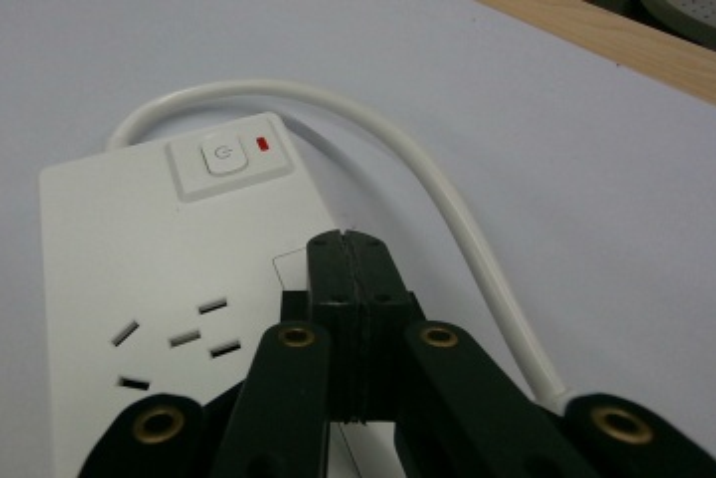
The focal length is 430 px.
(1) I'd like to know the distance between the power strip at pixel (x=183, y=216) and the power button at pixel (x=225, y=158). Use cm.
Solution: around 2.4cm
(2) What does the power button at pixel (x=225, y=158) measure across (cm)?
Solution: around 1.2cm
(3) What's the camera's distance to the power strip at pixel (x=183, y=216) (cm)?
Solution: around 13.2cm
(4) What's the depth of the power button at pixel (x=225, y=158) in this frame (cm)?
Solution: around 14.2cm
